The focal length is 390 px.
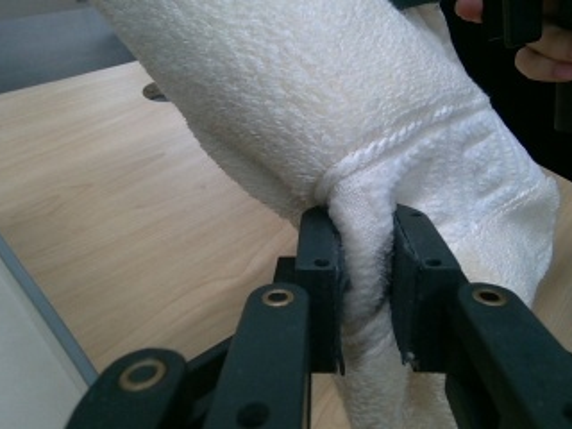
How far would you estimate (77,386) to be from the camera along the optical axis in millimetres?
232

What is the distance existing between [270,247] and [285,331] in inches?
9.95

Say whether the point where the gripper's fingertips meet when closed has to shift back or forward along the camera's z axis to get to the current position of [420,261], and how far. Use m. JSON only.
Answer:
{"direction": "back", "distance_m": 0.037}

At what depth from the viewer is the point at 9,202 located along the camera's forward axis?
333 mm

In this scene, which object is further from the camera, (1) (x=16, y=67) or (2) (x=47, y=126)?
(1) (x=16, y=67)

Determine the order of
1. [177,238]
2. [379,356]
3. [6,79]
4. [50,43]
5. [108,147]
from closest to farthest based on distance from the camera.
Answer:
[379,356], [177,238], [108,147], [6,79], [50,43]

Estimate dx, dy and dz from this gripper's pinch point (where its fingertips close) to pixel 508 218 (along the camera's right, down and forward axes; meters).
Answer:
(0.055, -0.006, 0.013)

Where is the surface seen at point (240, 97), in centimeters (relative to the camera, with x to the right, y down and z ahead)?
(-1.0, -2.8, 9.3)

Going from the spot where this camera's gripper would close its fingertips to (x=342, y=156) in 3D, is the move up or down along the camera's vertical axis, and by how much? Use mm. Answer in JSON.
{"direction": "up", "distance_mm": 22}

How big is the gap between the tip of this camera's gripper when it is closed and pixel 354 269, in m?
0.021

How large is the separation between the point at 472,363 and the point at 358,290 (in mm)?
32

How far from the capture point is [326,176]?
9.5 cm

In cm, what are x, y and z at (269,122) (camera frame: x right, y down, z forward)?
(-0.4, -2.2, 9.4)

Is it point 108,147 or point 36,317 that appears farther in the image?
point 108,147

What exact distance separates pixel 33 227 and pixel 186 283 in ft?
0.435

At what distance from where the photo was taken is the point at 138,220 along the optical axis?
1.075ft

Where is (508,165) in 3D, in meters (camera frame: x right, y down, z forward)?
(0.077, -0.017, 0.127)

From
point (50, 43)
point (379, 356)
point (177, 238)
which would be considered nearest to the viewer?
point (379, 356)

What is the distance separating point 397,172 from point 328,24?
42 mm

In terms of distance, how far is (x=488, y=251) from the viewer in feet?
0.378

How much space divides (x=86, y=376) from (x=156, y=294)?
0.420ft

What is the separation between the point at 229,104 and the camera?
0.308 feet

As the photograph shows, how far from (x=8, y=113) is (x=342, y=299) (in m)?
0.457

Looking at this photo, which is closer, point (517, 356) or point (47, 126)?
point (517, 356)

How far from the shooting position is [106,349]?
25.2 centimetres

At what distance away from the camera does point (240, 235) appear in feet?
1.060

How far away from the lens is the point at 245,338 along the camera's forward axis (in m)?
0.061
